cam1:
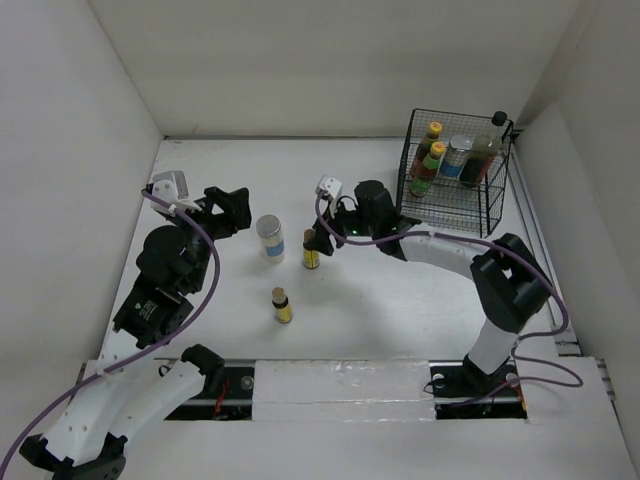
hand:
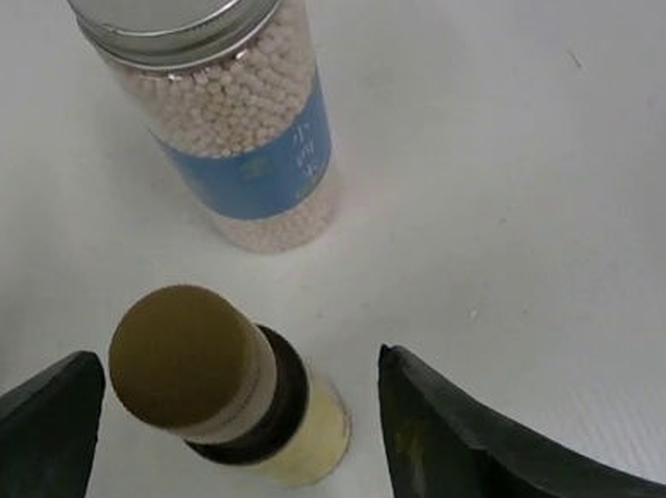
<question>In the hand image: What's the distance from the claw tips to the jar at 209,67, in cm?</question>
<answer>Roughly 7.3 cm</answer>
